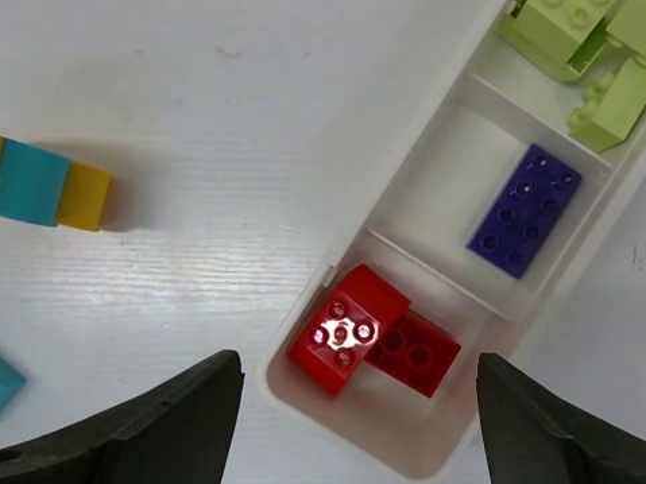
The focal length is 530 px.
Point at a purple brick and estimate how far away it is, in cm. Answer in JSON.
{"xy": [537, 193], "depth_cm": 27.4}
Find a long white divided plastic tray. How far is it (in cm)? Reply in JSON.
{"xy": [492, 105], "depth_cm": 26.3}
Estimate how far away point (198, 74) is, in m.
0.28
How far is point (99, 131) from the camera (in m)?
0.28
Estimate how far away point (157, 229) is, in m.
0.29
